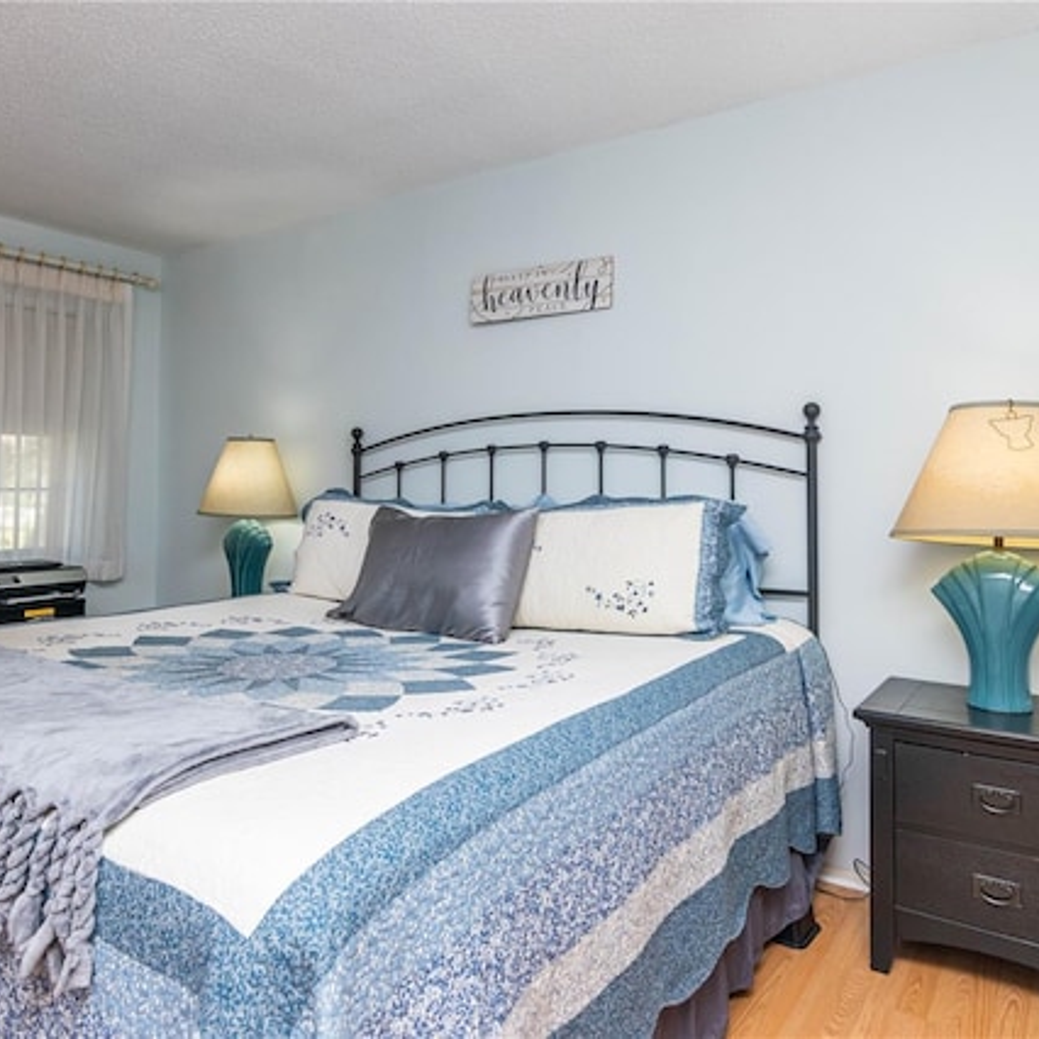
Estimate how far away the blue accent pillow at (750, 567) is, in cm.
236.5
